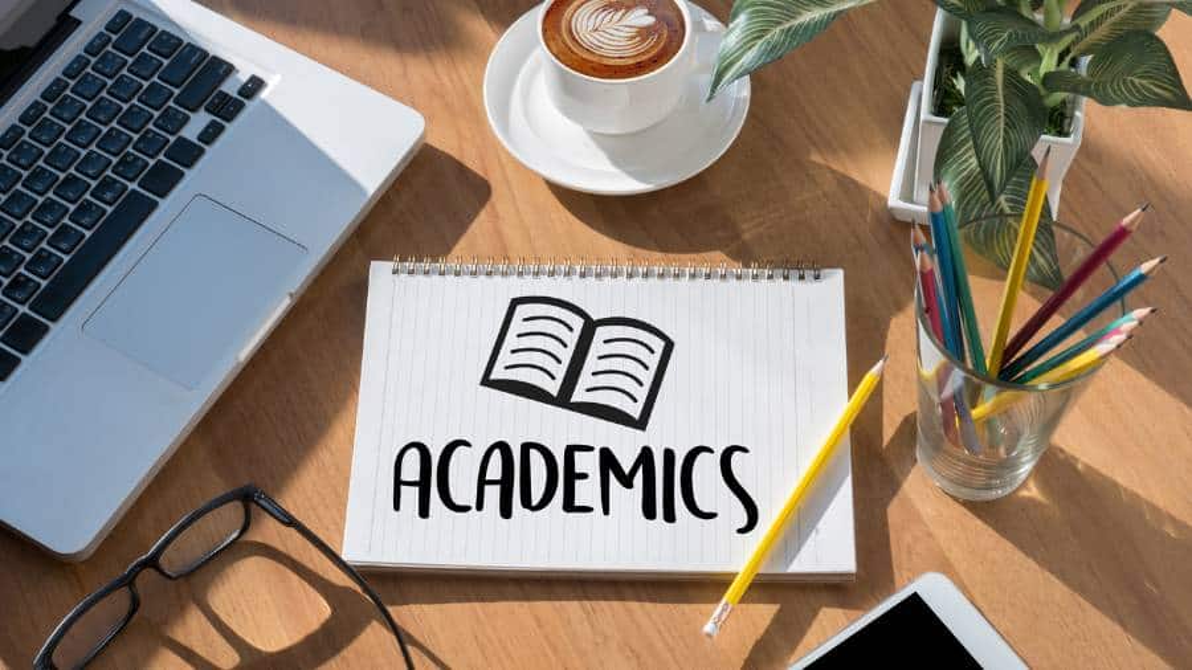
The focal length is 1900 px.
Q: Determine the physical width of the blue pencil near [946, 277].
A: That'd be about 0.8 centimetres.
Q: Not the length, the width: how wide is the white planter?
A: It's about 10.0 centimetres across.
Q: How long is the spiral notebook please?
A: I'd put the spiral notebook at 26.4 centimetres.
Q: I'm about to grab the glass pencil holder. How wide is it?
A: It's about 8.3 centimetres across.
